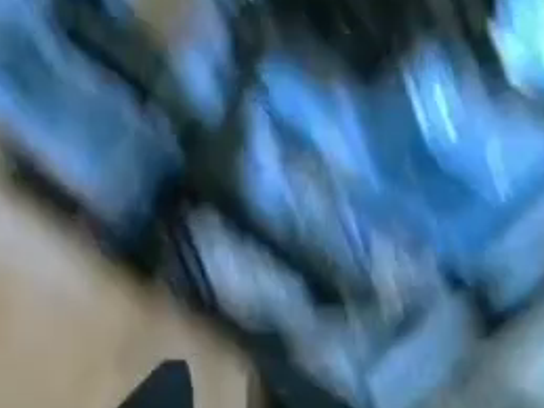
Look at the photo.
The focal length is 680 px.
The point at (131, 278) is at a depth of 65.4 centimeters.
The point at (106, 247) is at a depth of 67.0 centimeters.
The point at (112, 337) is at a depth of 53.8 centimeters.
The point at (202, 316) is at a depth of 70.0 centimeters.
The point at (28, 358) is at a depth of 43.6 centimeters.
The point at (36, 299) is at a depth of 50.1 centimeters.
